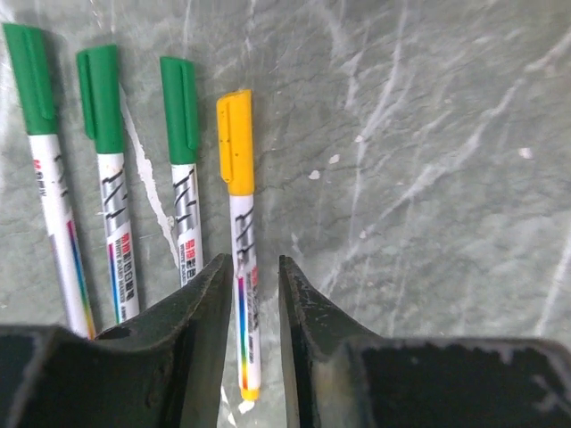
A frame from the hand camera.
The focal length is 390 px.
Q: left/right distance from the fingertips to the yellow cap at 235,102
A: 0.8 centimetres left.
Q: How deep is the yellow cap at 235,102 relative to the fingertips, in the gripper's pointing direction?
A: 4.5 centimetres in the pointing direction.
